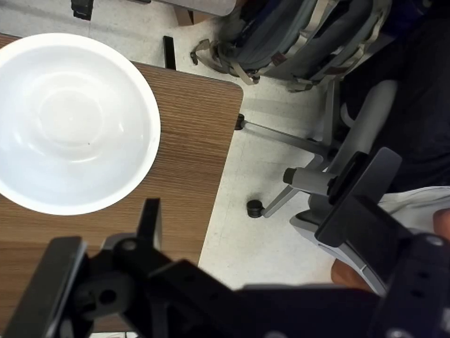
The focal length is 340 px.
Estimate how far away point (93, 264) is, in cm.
11.3
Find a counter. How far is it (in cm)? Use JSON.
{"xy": [196, 141], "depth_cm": 49.6}
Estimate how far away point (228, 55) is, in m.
1.03
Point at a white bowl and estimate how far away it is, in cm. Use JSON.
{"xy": [62, 119], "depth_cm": 43.9}
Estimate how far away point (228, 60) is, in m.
1.00
